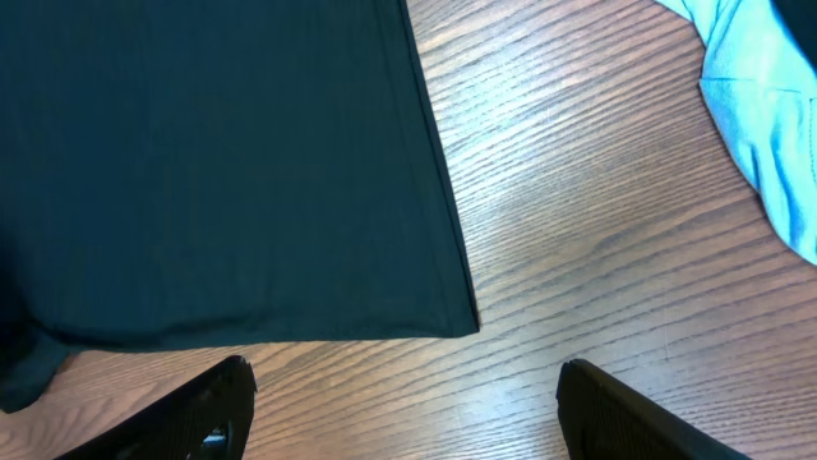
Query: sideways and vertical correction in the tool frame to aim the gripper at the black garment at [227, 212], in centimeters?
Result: Left: 14.7cm, down: 5.8cm
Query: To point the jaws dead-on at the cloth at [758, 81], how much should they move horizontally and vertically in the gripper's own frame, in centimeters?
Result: Right: 17.8cm, up: 5.3cm
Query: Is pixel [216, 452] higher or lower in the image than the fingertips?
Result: Lower
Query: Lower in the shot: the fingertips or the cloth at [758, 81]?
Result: The fingertips
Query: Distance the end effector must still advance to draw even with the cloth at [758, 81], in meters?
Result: 0.149m
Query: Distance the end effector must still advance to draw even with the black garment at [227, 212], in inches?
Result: 9.5in
